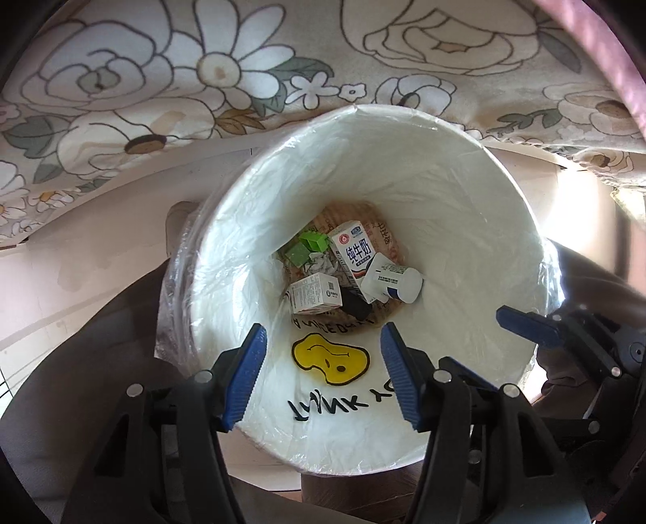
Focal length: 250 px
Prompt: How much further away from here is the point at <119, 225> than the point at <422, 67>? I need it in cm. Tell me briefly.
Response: Roughly 27.7 centimetres farther from the camera.

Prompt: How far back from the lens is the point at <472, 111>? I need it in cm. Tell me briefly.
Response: About 10.3 centimetres from the camera.

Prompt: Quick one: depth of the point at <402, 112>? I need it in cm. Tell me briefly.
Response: The camera is 10.4 centimetres from the point at <402, 112>.

